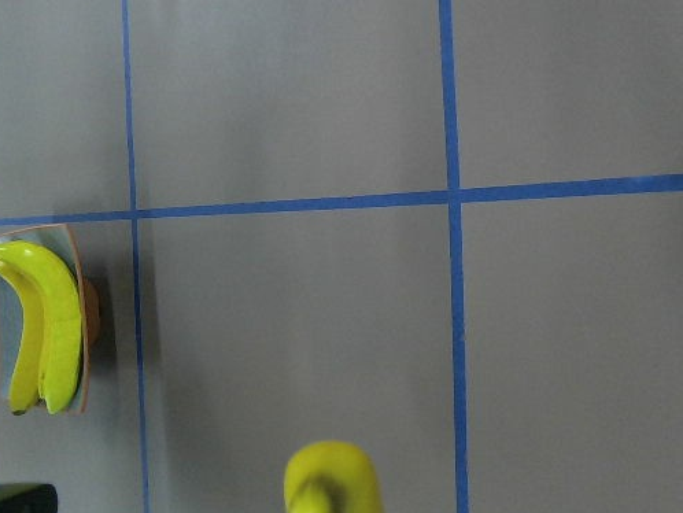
Operator: Which is nearer to the camera, would you say: the point at (x=632, y=126) or the point at (x=494, y=207)?
Robot: The point at (x=632, y=126)
Operator: The point at (x=409, y=148) — depth?
Robot: Roughly 47.3cm
Operator: Are the camera and the point at (x=431, y=368) separated by more than 79cm? Answer yes or no.
Robot: No
Operator: Verify: the point at (x=499, y=192) has smaller depth from the camera than the point at (x=274, y=54). Answer yes or no.
Robot: Yes
Operator: For this image, determine the depth of the point at (x=369, y=81).
Robot: Roughly 49.0cm
